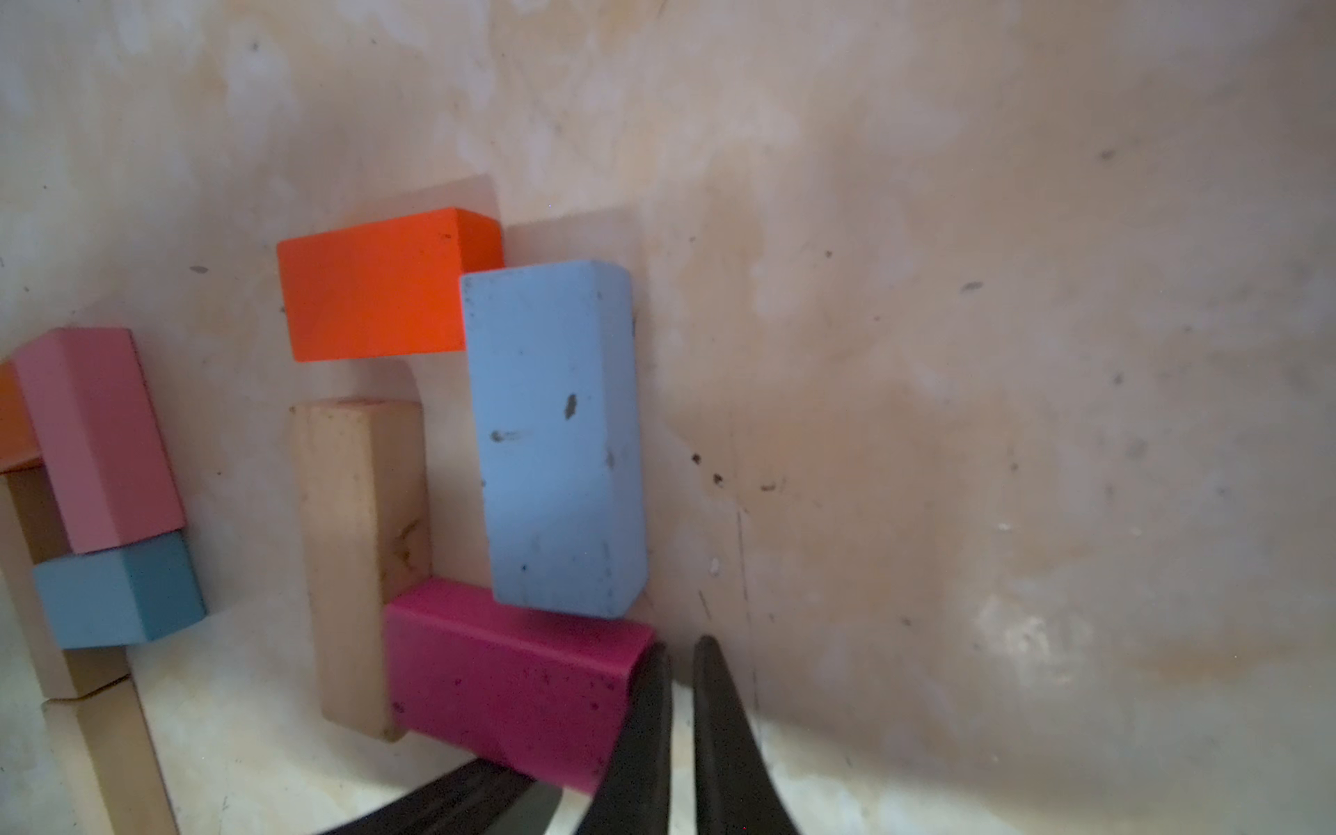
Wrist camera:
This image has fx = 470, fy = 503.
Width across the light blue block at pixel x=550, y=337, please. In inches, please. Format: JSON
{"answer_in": 1.2}

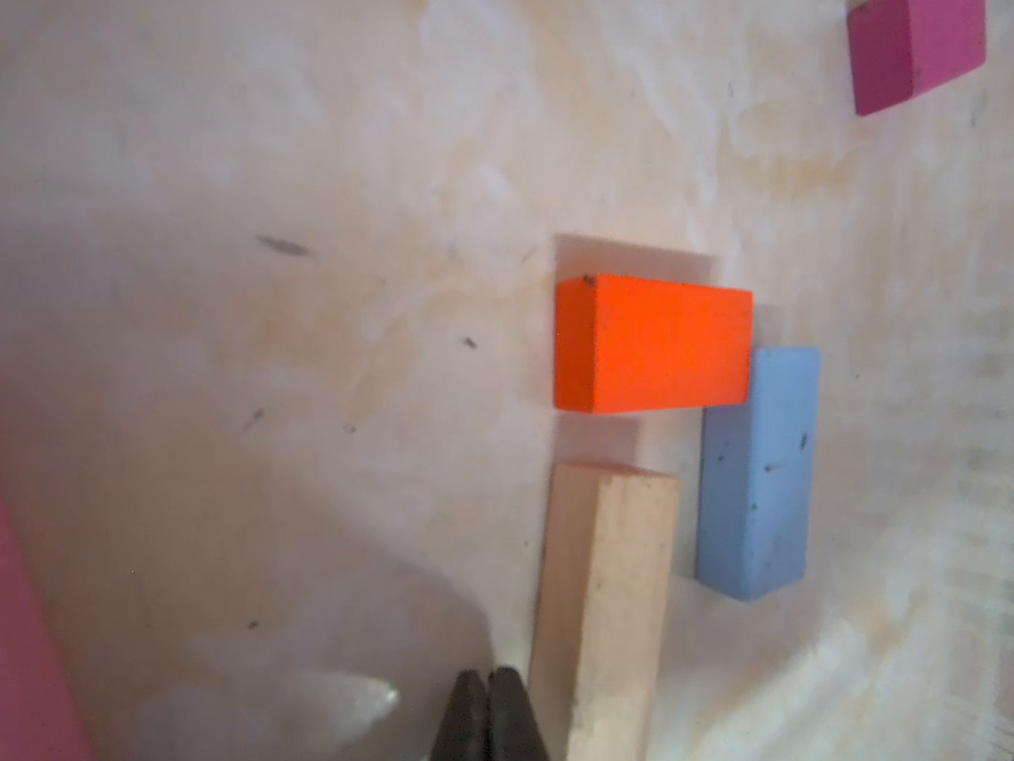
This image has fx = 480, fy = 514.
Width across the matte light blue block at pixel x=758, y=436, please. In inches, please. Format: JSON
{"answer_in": 1.2}

